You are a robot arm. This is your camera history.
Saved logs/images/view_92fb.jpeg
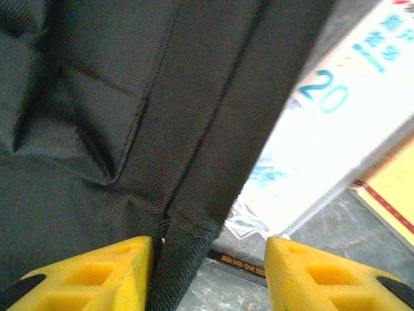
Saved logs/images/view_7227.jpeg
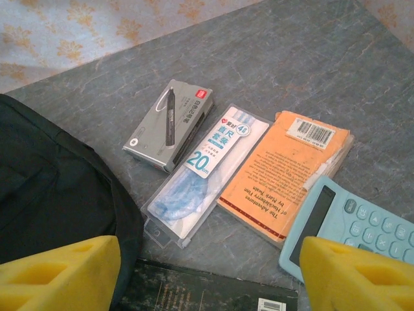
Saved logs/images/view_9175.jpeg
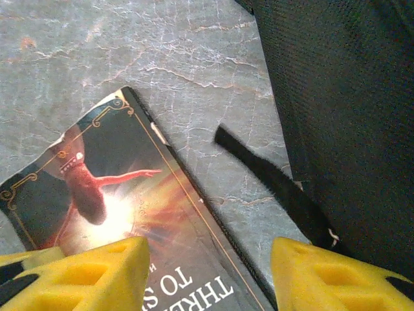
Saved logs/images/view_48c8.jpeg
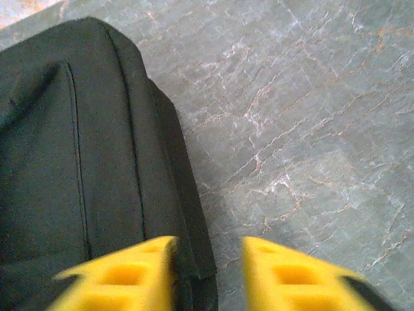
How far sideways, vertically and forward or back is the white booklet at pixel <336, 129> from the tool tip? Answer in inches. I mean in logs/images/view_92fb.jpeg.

3.7 inches to the right, 0.2 inches up and 4.2 inches forward to reach the white booklet at pixel <336, 129>.

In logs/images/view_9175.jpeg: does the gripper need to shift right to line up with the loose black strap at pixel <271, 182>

Yes

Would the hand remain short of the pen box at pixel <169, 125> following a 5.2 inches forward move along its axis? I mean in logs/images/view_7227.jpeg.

Yes

